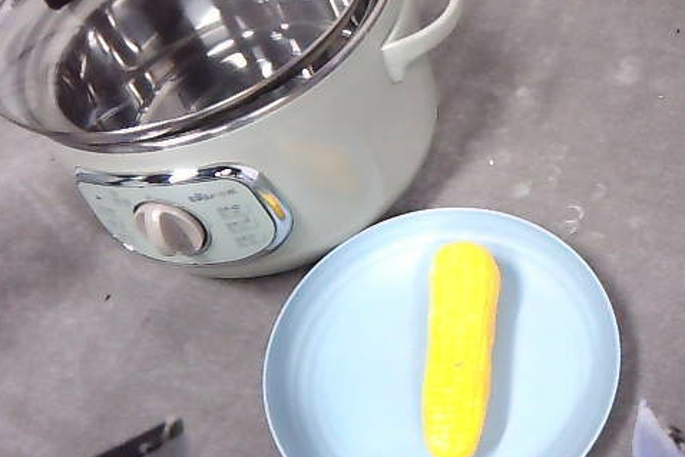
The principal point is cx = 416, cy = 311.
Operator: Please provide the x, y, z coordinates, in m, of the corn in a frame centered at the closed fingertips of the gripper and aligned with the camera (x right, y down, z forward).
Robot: [0.024, -0.006, 0.210]
